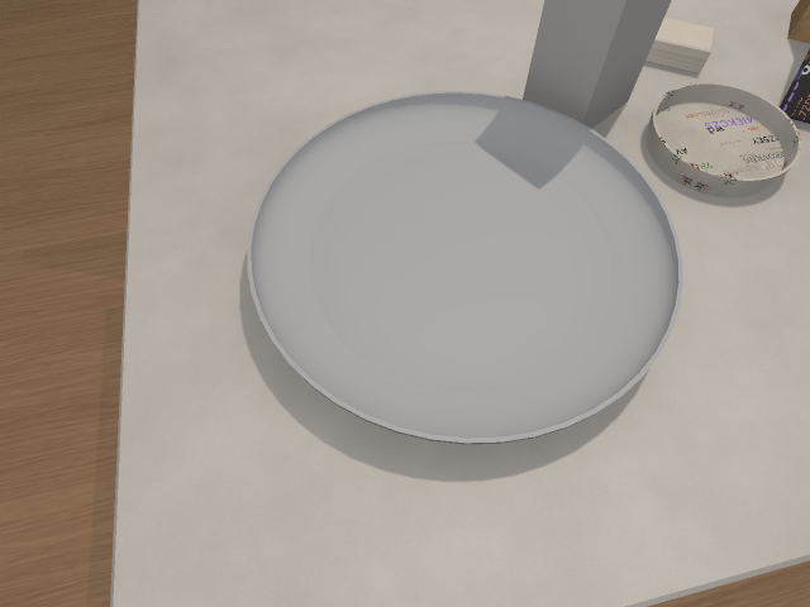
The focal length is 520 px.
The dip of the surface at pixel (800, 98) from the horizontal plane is 50°.
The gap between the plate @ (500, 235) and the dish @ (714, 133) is 29 mm.
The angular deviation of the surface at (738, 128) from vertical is 90°.
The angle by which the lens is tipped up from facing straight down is 30°.
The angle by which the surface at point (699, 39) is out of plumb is 90°.
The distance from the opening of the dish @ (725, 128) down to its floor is 11 mm.
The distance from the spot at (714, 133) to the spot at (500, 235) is 150 mm.
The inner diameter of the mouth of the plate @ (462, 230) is 197 mm.
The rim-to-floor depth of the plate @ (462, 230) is 16 mm.
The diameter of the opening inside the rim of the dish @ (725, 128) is 75 mm.
